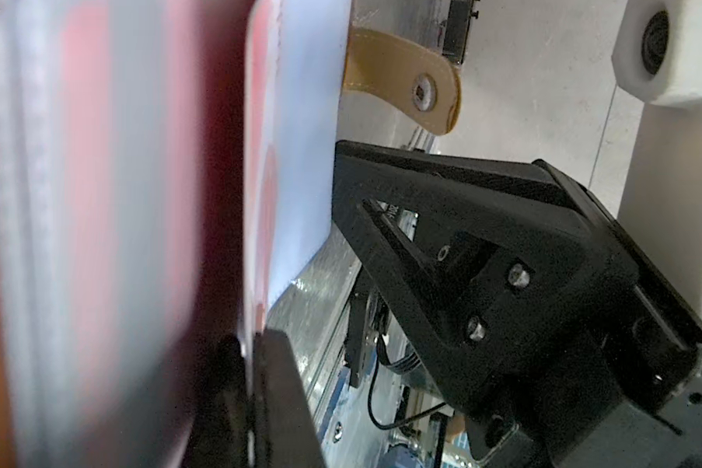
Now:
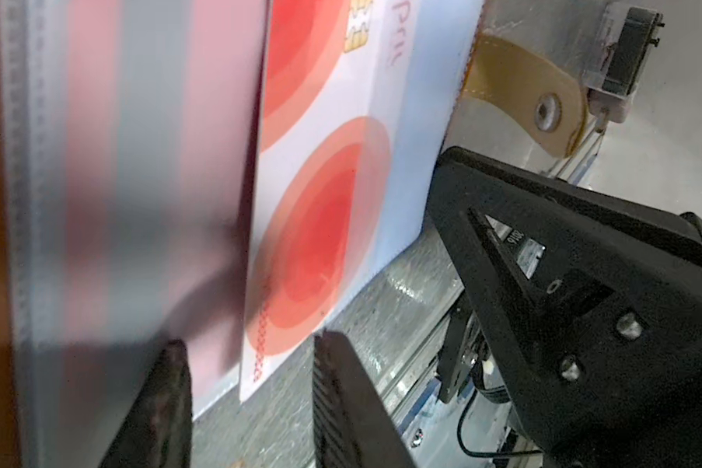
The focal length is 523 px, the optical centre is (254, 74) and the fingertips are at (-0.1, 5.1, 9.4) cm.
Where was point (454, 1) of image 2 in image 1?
out of view
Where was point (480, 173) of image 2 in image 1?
[368, 162]
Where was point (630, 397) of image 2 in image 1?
[529, 342]
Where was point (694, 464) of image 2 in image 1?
[592, 385]
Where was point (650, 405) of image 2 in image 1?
[545, 344]
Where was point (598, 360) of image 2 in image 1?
[498, 314]
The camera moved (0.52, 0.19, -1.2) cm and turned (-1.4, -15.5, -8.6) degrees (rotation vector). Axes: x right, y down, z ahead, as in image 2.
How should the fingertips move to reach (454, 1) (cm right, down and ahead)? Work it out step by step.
In image 1: out of view, so can't triangulate
Estimated depth ≈ 13.4 cm
Right of the camera ≈ 5.1 cm
Down from the camera ≈ -1.7 cm
Offset = (right, down, depth) − fingertips = (5.1, -1.7, 13.4) − (-0.1, 5.1, 9.4) = (5.2, -6.8, 4.0) cm
Between the fingers? no
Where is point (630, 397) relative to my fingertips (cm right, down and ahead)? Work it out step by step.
In image 1: (529, 342)
Lens distortion: small
Corrected for the turn = (529, 342) rotated by (1.4, 15.5, 8.6) degrees = (683, 433)
Disparity in x = 683 − 630 = 53 px
Pixels from centre = 683 − 254 = 429 px
Depth = (focal length × move right − pixels from centre × move ahead) / disparity = (523 × 0.52 − 429 × (-1.2)) / 53 = (271.96 − (-514.8)) / 53 = 786.76 / 53 = 14.8 cm
Right of the camera ≈ 10.7 cm
Down from the camera ≈ 8.6 cm
Offset = (right, down, depth) − fingertips = (10.7, 8.6, 14.8) − (-0.1, 5.1, 9.4) = (10.8, 3.5, 5.4) cm
Between the fingers? no
